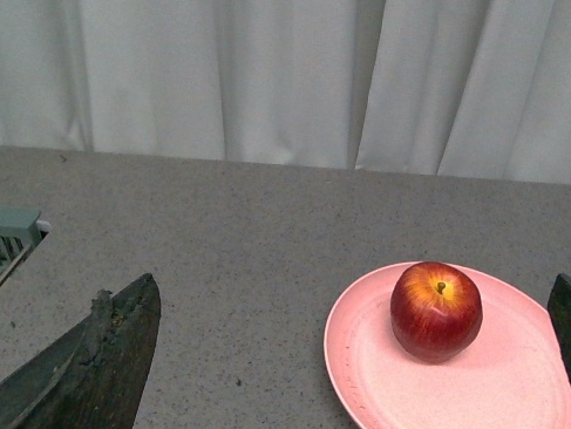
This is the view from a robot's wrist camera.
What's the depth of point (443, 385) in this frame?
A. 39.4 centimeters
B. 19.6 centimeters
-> A
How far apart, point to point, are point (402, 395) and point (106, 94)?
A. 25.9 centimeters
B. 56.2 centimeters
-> B
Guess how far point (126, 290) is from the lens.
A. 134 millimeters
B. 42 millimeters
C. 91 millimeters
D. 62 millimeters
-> C
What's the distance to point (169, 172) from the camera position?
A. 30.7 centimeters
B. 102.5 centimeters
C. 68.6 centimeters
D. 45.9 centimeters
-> C
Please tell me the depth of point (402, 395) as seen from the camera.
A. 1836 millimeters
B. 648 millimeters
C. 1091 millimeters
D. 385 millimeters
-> D
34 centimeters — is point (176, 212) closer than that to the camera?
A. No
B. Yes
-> A
